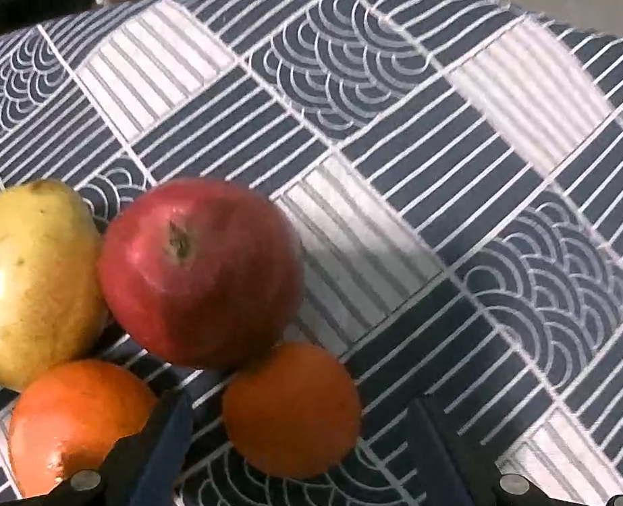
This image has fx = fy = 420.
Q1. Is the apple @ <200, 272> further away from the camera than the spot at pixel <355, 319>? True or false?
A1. false

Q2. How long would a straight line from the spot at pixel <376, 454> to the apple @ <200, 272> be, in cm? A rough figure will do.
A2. approx. 9 centimeters

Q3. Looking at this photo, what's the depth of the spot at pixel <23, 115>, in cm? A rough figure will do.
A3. approx. 21 centimeters

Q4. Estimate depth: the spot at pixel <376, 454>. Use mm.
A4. approx. 144 millimeters

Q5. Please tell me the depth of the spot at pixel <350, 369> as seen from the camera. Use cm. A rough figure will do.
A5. approx. 16 centimeters

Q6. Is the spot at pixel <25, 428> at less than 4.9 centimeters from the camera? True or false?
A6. false

